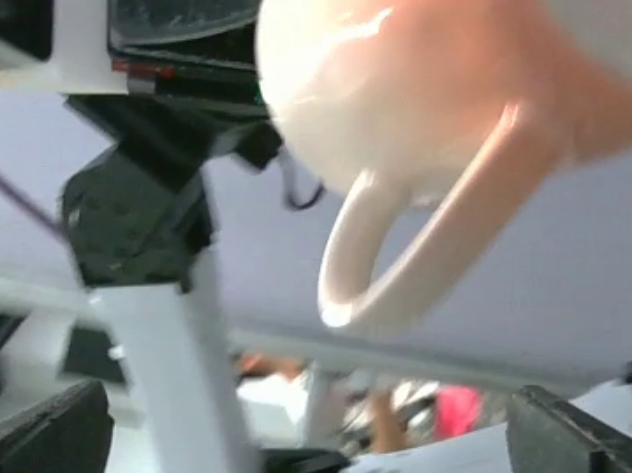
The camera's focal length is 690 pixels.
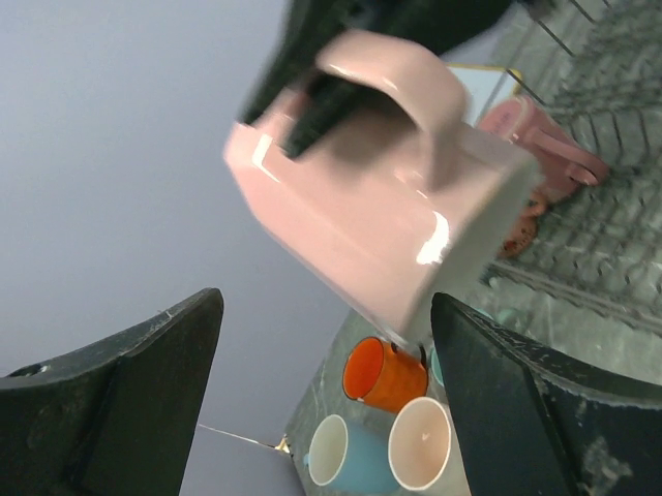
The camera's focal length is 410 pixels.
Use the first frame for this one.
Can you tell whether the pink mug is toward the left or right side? right
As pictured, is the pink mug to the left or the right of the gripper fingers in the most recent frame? right
